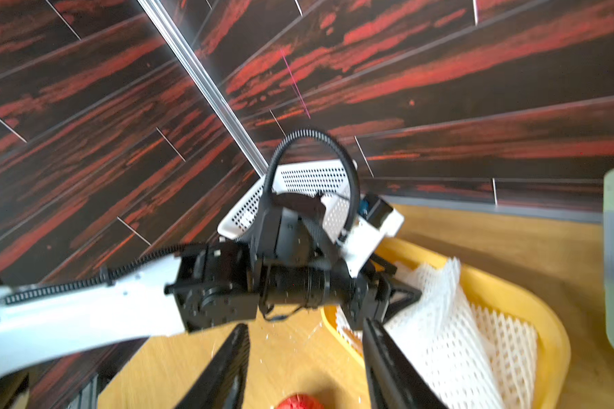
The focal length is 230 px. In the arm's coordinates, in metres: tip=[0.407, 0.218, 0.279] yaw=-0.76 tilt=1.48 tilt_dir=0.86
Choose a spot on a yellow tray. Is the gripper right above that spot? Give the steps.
Yellow tray: pixel (489, 291)
Spot straight below the gripper: below the picture
Gap right in the picture ≈ 0.129 m
Gap up in the picture ≈ 0.117 m
Picture right, in the arm's axes = (cos(yaw), sin(yaw)) = (cos(-0.76), sin(-0.76)) = (0.725, -0.689)
Picture up, in the arm's axes = (-sin(yaw), cos(yaw)) = (0.689, 0.725)
Move = gap right × picture right + gap up × picture up = 0.129 × (0.725, -0.689) + 0.117 × (0.689, 0.725) = (0.174, -0.004) m
Target = tip + move = (0.407, 0.218) + (0.174, -0.004) = (0.581, 0.214) m
Distance to move = √(0.174² + (-0.004)²) = 0.174 m
Lined up (within 0.02 m)? 0.174 ≥ 0.02, so no
